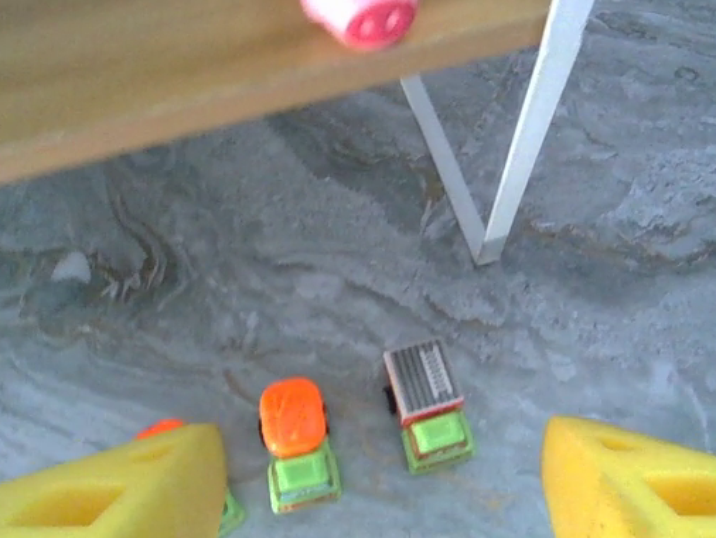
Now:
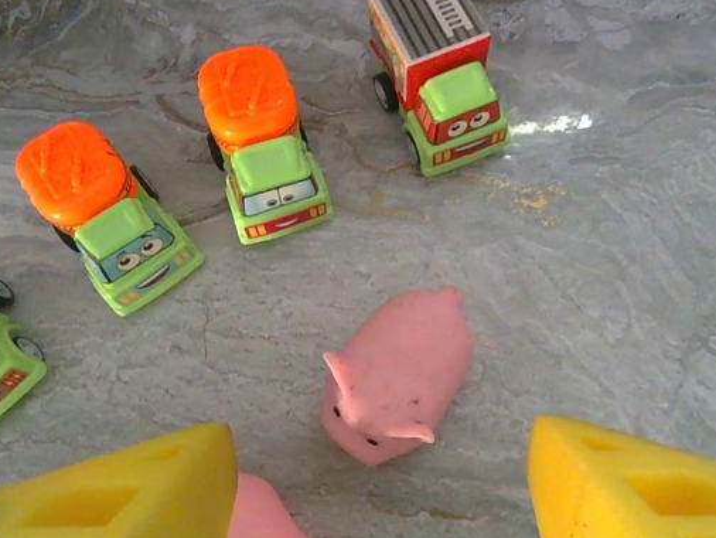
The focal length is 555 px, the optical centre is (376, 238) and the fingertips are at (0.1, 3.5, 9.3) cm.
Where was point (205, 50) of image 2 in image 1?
[263, 337]
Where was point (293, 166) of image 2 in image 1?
[317, 475]
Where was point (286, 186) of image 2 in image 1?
[311, 486]
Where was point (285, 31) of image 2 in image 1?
[323, 329]
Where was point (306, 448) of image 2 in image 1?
out of view
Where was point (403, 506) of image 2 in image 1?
out of view
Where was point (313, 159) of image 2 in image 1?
[332, 458]
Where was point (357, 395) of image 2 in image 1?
out of view
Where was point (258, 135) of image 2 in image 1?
[295, 452]
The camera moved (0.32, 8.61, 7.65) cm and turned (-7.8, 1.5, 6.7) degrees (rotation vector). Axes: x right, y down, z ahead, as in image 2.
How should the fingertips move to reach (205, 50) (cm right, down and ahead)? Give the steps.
Same point in image 1: (263, 337)
Lens distortion: small
With the camera's turn undone = (263, 337) rotated by (7.8, -1.5, -6.7) degrees = (258, 274)
Parallax in y = 274 − 50 = 224 px
Pixels from centre = 274 − 238 = 36 px
Depth = (focal length × move down − pixels from centre × move ahead) ÷ parallax = (555 × 8.61 − 36 × 7.65) ÷ 224 = (4778.55 − 275.4) ÷ 224 = 4503.15 ÷ 224 = 20.1 cm
Right of the camera = (x − centre x) × depth ÷ focal length = (205 − 376) × 20.1 ÷ 555 = -6.2 cm
Down from the camera = (y − centre y) × depth ÷ focal length = (50 − 238) × 20.1 ÷ 555 = -6.8 cm
From the fingertips = (right, down, depth) − fingertips = (-6.2, -6.8, 20.1) − (0.1, 3.5, 9.3) = (-6.3, -10.3, 10.8) cm
Is that point where the fingertips would close? no
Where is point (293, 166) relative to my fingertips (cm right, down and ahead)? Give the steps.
Same point in image 1: (317, 475)
Lens distortion: small
With the camera's turn undone = (317, 475) rotated by (7.8, -1.5, -6.7) degrees = (328, 396)
Parallax in y = 396 − 166 = 230 px
Pixels from centre = 396 − 238 = 158 px
Depth = (focal length × move down − pixels from centre × move ahead) ÷ parallax = (555 × 8.61 − 158 × 7.65) ÷ 230 = (4778.55 − 1208.7) ÷ 230 = 3569.85 ÷ 230 = 15.5 cm
Right of the camera = (x − centre x) × depth ÷ focal length = (293 − 376) × 15.5 ÷ 555 = -2.3 cm
Down from the camera = (y − centre y) × depth ÷ focal length = (166 − 238) × 15.5 ÷ 555 = -2.0 cm
From the fingertips = (right, down, depth) − fingertips = (-2.3, -2.0, 15.5) − (0.1, 3.5, 9.3) = (-2.4, -5.5, 6.2) cm
Is that point where the fingertips would close? no
